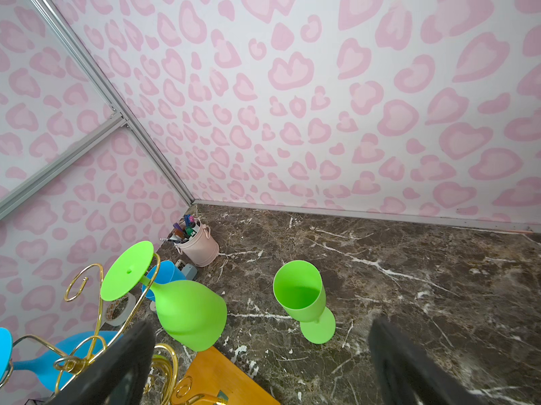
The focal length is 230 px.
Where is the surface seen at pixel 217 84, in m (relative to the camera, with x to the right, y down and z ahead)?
(-0.133, -0.275, 0.562)

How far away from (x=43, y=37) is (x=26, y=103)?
0.17 metres

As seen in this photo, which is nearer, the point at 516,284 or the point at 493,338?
the point at 493,338

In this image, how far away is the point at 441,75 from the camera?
15.37 inches

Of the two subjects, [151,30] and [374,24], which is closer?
[374,24]

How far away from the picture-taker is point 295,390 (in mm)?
422

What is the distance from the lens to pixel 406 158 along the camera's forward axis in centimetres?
50.8

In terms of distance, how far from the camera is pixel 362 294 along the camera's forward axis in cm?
49.6

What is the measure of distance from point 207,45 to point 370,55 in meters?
0.34

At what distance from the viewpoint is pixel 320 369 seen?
432 millimetres

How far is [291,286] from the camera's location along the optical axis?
0.42 meters

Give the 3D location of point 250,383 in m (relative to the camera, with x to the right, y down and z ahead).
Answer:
(-0.039, 0.327, 0.435)

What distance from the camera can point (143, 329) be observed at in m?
0.09

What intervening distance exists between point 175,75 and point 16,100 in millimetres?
398

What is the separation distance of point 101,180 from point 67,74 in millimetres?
292

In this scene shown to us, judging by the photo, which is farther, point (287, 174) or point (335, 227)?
point (287, 174)

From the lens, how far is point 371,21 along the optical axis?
37.6cm

